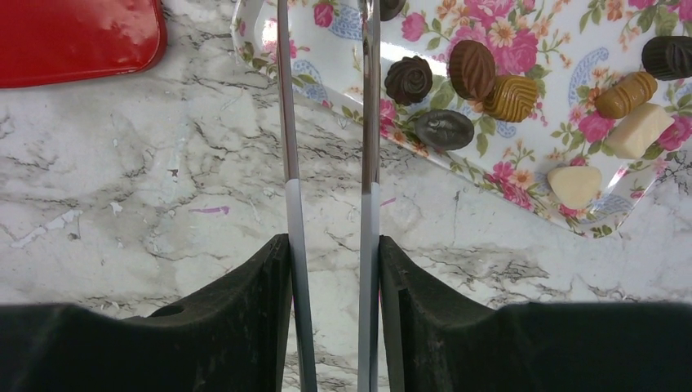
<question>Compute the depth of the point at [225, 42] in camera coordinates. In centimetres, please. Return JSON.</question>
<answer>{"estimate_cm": 20.8}</answer>
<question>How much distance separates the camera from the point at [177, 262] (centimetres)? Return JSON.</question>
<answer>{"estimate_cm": 25.0}</answer>
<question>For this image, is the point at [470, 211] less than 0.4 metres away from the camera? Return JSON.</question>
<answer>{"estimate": true}</answer>
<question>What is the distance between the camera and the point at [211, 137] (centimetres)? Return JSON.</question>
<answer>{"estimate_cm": 22.4}</answer>
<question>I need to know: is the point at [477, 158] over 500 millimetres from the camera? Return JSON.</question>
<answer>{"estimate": false}</answer>
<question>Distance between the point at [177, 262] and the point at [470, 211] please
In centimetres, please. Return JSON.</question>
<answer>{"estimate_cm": 21.4}</answer>
